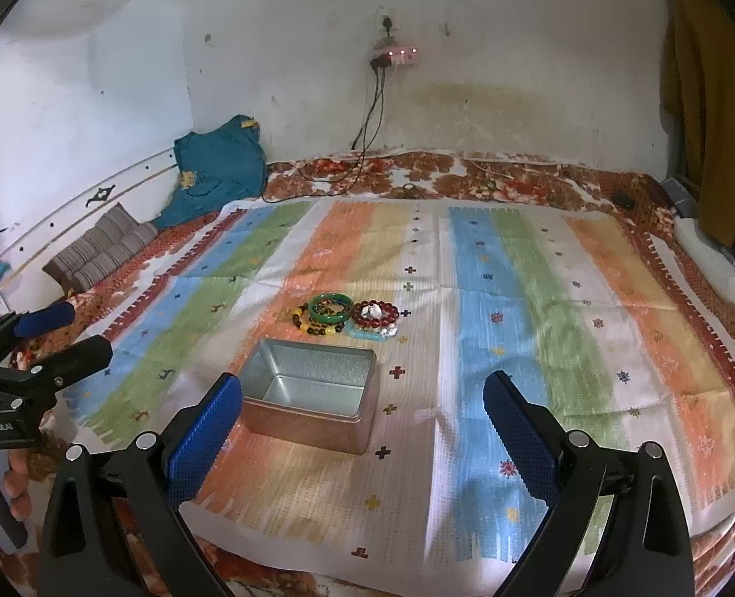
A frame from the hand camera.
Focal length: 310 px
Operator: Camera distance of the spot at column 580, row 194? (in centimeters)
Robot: Approx. 76.7 centimeters
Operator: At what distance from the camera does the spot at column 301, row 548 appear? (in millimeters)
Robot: Approx. 188 millimeters
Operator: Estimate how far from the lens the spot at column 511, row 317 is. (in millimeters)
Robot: Approx. 428 millimeters
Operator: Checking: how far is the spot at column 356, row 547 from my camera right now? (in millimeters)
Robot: Approx. 190 millimeters
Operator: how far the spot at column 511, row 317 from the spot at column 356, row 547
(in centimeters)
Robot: Approx. 37.4 centimeters
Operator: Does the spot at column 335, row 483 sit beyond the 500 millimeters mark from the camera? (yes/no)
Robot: No
